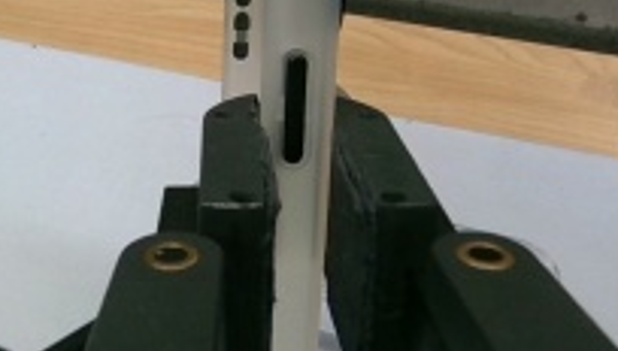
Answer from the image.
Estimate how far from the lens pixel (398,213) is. 7.9cm.
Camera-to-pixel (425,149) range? 29.8cm or so.
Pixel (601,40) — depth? Close to 133.6cm.
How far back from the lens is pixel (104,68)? That's 32.7cm.
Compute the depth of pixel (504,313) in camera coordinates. About 6.6cm.
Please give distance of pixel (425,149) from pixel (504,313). Around 23.5cm, point to point.
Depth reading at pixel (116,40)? Roughly 37.4cm.
